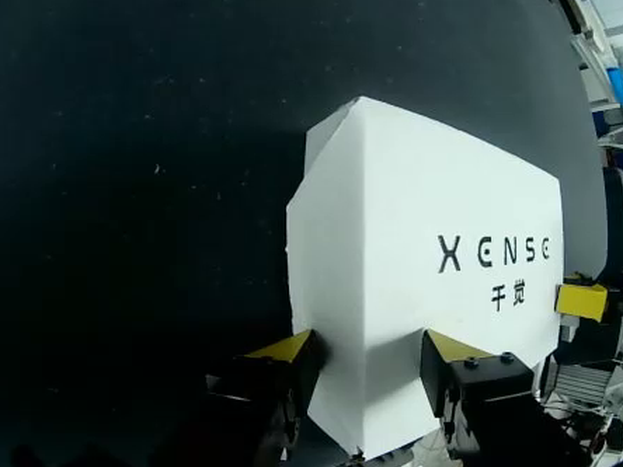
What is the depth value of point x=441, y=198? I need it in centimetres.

~11 cm

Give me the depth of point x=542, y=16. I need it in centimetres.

~31 cm

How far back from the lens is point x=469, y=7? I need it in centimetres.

~20 cm

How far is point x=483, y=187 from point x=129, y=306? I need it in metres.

~0.17 m

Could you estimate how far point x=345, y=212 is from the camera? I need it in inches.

~4 in

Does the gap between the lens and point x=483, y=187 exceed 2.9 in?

Yes

